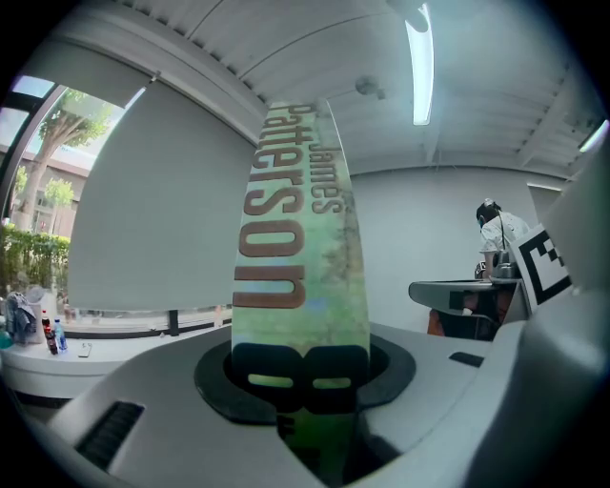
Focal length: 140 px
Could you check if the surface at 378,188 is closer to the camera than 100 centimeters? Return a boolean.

False

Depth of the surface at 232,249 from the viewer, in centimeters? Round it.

147 centimeters.

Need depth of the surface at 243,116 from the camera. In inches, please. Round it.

51 inches.

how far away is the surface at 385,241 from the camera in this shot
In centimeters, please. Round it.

216 centimeters.

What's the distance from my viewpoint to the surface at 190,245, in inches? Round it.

43 inches.

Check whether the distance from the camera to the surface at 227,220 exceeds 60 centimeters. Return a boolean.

True

